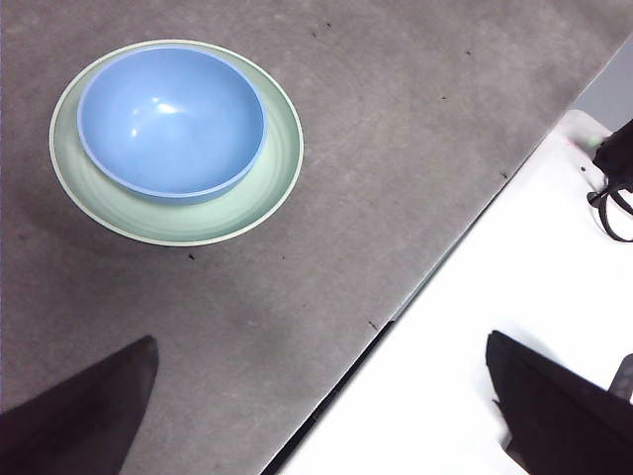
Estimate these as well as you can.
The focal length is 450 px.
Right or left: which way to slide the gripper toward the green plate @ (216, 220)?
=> Left, no doubt.
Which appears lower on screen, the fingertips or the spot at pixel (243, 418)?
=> The spot at pixel (243, 418) is lower in the photo.
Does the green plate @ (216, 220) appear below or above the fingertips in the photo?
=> In the photo, the green plate @ (216, 220) is above the fingertips.
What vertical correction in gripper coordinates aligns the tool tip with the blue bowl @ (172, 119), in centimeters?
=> You'd move 2.9 cm up.
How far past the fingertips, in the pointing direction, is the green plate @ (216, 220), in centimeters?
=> Around 24.8 cm forward.
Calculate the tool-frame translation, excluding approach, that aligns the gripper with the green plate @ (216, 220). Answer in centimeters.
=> Move 9.0 cm left and 4.5 cm down.
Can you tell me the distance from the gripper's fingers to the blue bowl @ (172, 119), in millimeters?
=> The gap is 342 mm.
